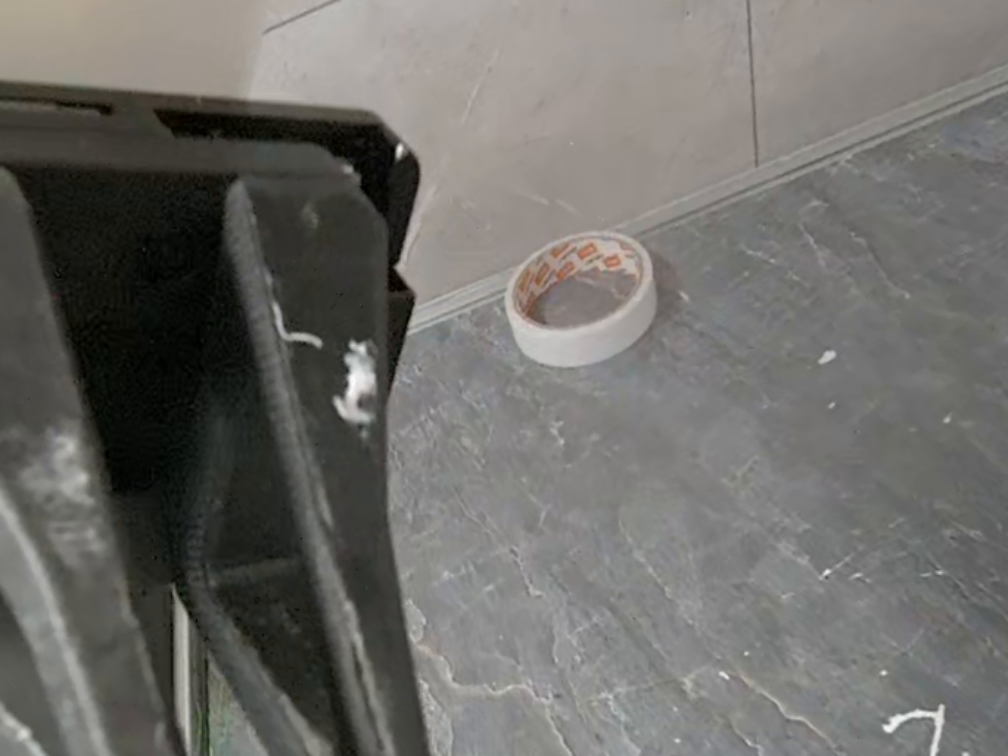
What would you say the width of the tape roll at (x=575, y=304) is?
roughly 0.091m
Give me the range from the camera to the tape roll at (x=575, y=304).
I'd say 0.626m.
